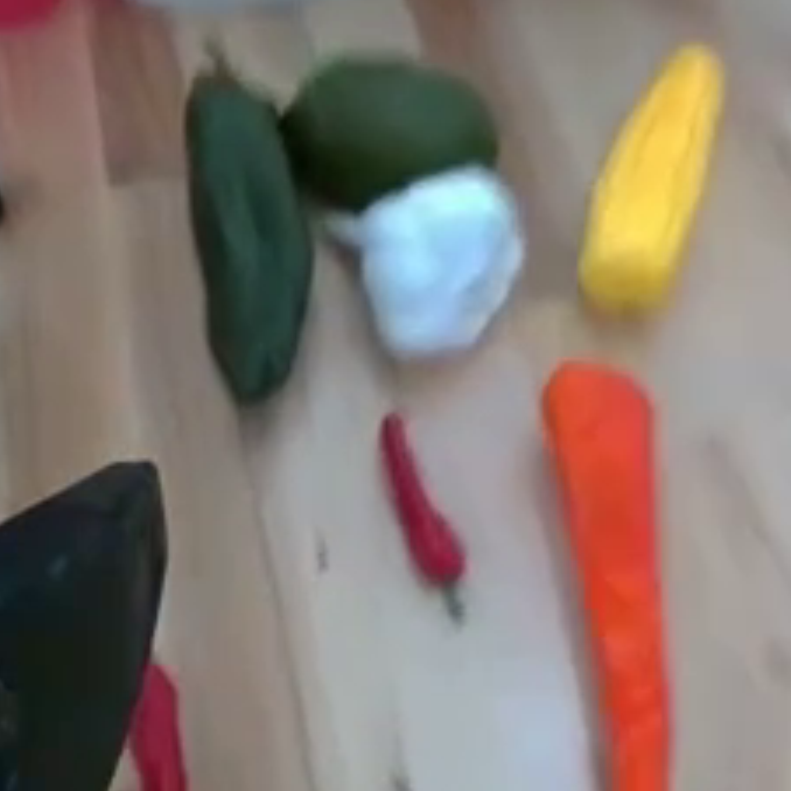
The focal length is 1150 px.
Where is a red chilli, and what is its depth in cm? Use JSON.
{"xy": [421, 512], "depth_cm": 35.4}
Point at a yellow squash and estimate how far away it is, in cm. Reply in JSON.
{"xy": [656, 176], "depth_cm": 39.1}
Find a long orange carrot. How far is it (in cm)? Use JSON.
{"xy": [607, 596], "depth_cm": 32.8}
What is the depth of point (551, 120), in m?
0.45
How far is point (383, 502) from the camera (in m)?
0.36
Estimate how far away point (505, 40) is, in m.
0.47
